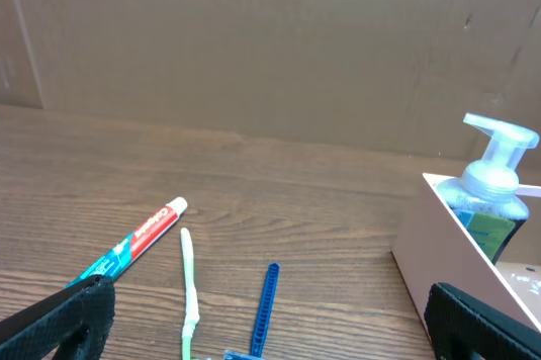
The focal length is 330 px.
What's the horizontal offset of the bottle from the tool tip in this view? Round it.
right: 20 cm
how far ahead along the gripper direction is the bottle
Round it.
approx. 17 cm
